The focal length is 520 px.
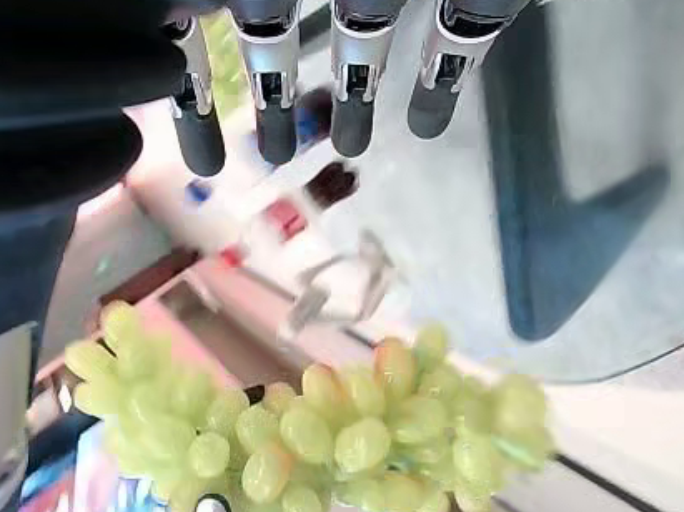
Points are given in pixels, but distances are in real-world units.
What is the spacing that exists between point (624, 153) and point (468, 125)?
0.493ft

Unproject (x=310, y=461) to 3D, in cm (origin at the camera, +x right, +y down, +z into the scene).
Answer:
(-1.3, 8.2, 20.7)

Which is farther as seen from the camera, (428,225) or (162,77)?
(428,225)

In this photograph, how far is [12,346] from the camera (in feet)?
0.228

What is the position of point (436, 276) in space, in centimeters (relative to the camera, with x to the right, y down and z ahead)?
(13.5, 3.2, 76.5)

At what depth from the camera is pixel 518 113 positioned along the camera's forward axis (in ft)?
1.643

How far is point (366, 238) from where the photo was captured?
837mm

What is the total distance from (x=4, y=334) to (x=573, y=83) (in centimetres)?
47.2

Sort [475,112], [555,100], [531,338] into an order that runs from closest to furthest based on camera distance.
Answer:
[555,100] → [475,112] → [531,338]

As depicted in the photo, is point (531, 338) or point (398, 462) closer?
point (398, 462)

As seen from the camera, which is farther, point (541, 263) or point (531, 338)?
point (531, 338)

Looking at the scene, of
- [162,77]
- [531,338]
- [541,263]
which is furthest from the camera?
[531,338]

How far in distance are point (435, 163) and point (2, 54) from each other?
23.64 inches

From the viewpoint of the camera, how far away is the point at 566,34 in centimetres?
42.9

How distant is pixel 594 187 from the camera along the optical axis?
0.497 meters

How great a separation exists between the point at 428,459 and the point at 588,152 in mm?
370

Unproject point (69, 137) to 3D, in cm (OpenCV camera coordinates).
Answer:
(-3.1, -1.3, 5.9)

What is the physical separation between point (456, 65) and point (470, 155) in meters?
0.447

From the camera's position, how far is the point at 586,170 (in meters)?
0.493

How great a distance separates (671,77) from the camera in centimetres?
39.6

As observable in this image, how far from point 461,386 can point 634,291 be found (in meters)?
0.395

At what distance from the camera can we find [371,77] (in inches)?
6.61

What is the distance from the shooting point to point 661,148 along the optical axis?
43.3 centimetres
